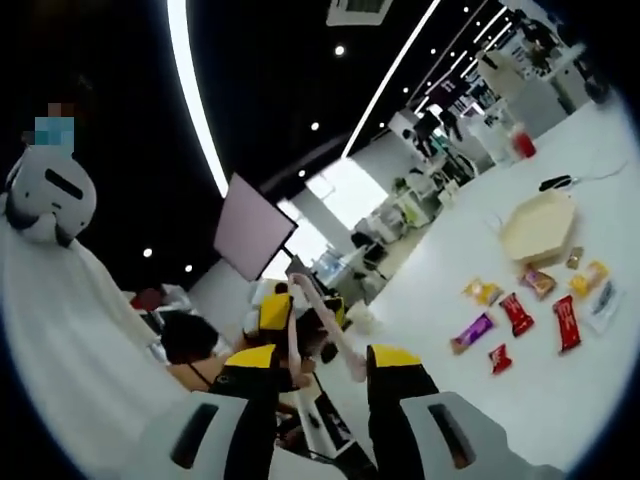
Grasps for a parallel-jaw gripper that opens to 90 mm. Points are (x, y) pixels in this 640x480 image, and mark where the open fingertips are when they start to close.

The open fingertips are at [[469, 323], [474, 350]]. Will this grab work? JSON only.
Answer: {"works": true}

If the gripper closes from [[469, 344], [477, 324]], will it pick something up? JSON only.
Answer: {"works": false, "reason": "too_narrow"}

